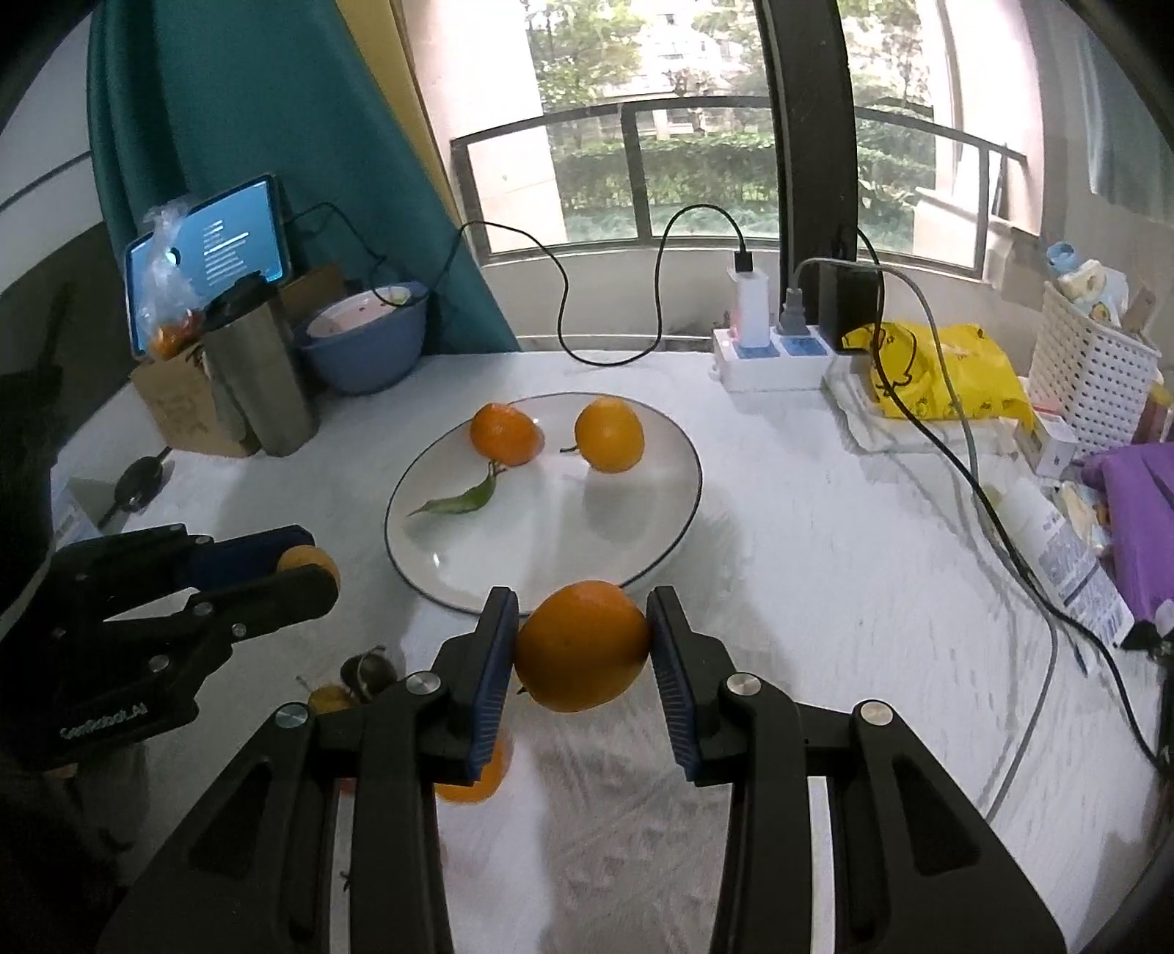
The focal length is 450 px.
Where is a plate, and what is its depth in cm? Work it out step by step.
Pixel: (560, 521)
Endpoints: (386, 544), (698, 458)
Apparent size = sqrt((698 - 386)^2 + (544 - 458)^2) = 324 px
True size ≈ 17.4 cm
Depth = focal length * true size / apparent size = 450 * 17.4 / 324 = 24.2 cm
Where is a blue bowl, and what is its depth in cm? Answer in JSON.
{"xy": [365, 359], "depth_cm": 39.1}
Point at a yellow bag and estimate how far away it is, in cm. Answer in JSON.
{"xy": [910, 352], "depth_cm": 22.5}
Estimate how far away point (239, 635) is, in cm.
10.5
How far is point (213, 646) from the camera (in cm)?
9.4
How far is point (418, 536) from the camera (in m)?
0.247
